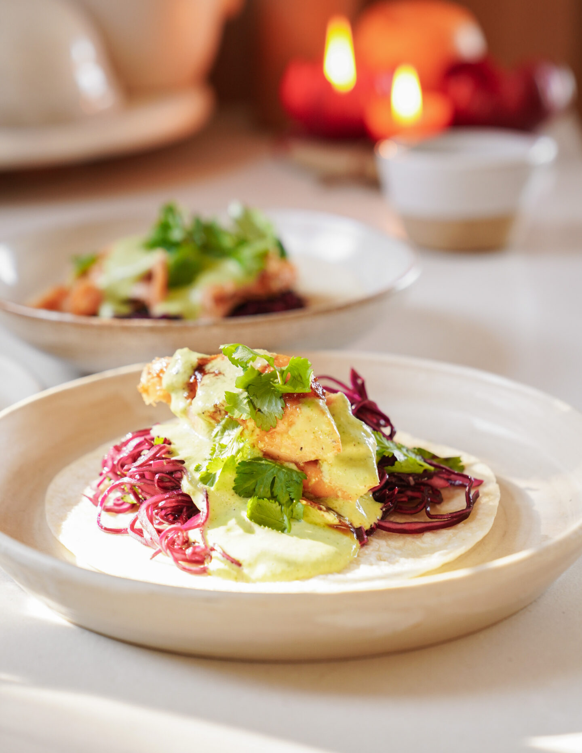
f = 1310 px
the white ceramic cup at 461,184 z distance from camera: 69.8 centimeters
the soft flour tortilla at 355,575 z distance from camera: 42.3 centimeters
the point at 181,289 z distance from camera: 60.7 centimeters
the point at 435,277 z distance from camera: 70.1 centimeters
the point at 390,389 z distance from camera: 51.7 centimeters
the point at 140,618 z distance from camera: 40.3 centimeters
